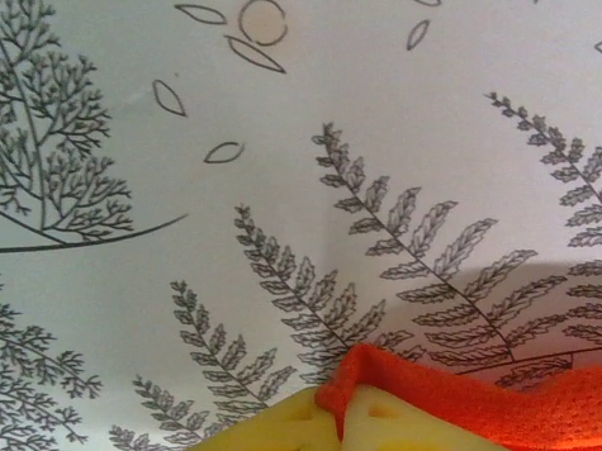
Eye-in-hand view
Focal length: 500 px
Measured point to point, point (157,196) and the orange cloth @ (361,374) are 4.8 cm apart.
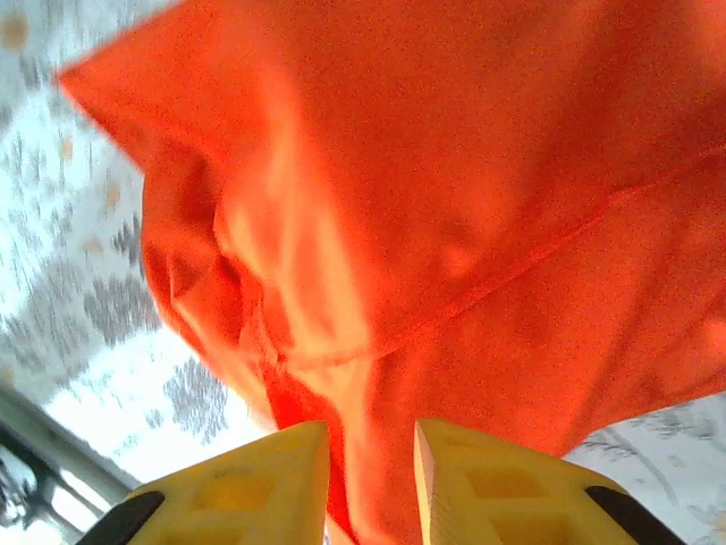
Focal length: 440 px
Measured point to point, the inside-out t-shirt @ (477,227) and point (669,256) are 8.2 cm apart.
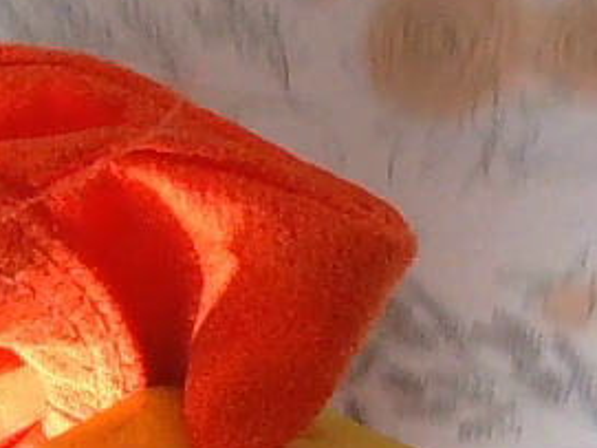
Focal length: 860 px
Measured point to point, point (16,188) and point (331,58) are 18.3 cm apart.
